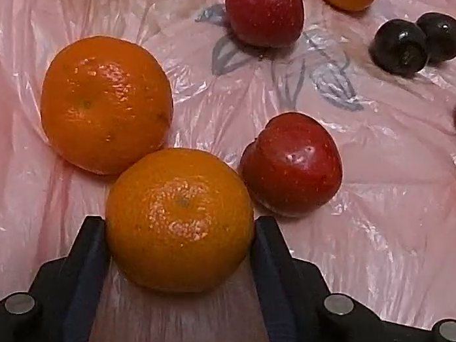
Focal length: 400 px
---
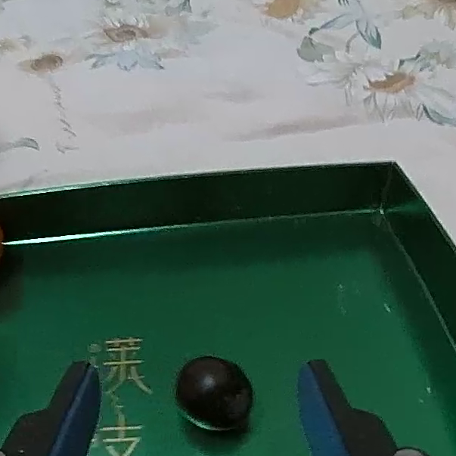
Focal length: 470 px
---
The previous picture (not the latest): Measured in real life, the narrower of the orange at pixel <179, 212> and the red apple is the red apple.
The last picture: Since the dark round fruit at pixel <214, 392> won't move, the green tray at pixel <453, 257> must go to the left in the image to meet it.
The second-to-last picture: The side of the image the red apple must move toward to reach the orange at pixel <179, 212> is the left.
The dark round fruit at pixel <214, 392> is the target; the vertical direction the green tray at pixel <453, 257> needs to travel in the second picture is down.
